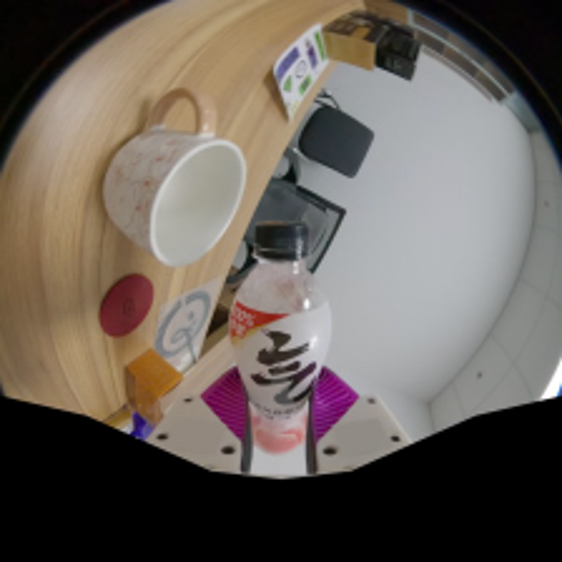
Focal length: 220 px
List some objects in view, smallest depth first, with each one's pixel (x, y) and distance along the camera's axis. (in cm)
white ceramic mug: [174, 196], 17.0 cm
red round coaster: [126, 304], 20.9 cm
orange box: [149, 377], 25.5 cm
black chair: [332, 139], 102.3 cm

